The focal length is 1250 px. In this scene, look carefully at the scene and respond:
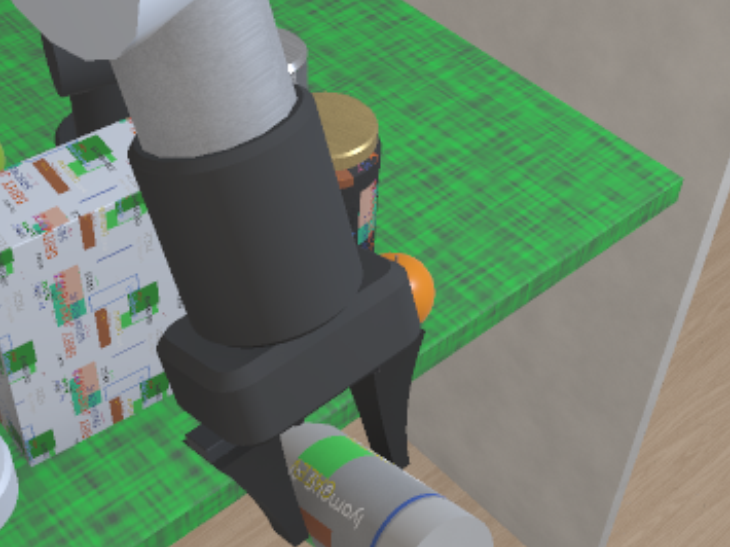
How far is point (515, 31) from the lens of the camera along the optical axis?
121.9 cm

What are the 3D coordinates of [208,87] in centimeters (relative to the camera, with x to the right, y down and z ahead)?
(-4.5, -5.3, 35.7)

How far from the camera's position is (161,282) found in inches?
31.57

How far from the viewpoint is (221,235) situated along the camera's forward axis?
37.6 cm

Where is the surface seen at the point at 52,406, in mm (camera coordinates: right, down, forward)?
(-205, 87, 807)

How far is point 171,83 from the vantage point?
0.356 meters

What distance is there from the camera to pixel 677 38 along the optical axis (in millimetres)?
1074

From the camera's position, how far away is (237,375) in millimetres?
394

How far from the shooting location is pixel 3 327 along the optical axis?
0.735 m

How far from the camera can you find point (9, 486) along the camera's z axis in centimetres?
78.9

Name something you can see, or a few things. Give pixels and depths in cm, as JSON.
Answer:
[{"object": "box", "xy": [62, 290], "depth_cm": 74.9}, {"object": "bottle", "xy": [387, 527], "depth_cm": 42.5}]
